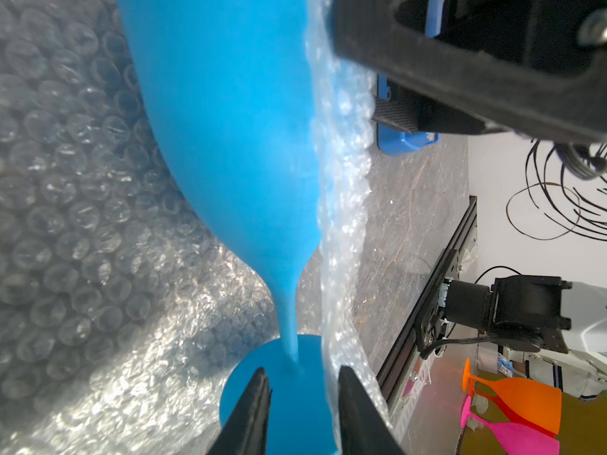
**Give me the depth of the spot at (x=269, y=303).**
about 162 millimeters

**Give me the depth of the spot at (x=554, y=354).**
about 342 millimeters

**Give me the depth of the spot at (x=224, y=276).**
about 138 millimeters

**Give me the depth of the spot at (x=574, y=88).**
about 58 millimeters

